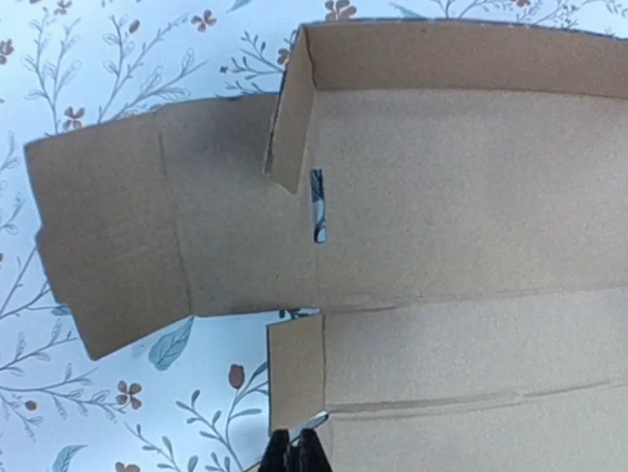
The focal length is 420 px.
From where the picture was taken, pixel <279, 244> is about 175 millimeters away.
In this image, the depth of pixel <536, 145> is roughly 170 millimeters.
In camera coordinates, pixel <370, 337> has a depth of 176 millimeters.
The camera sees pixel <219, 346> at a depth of 181 millimeters.
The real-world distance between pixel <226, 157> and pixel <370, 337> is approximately 96 millimeters.
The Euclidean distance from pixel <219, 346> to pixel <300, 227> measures 64 millimeters.
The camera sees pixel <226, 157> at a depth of 170 millimeters.
